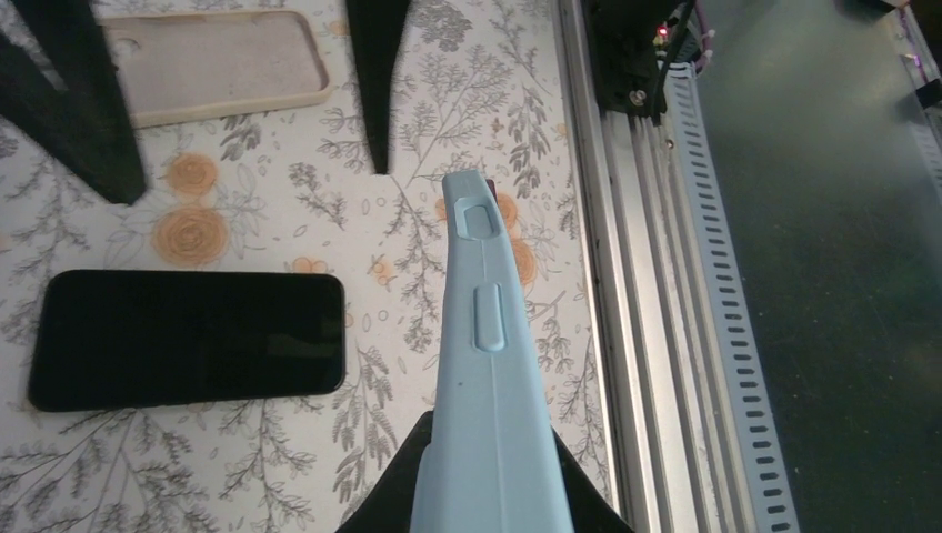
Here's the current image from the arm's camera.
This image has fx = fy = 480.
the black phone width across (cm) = 7
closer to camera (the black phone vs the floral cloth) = black phone
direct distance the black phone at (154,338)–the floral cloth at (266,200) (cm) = 10
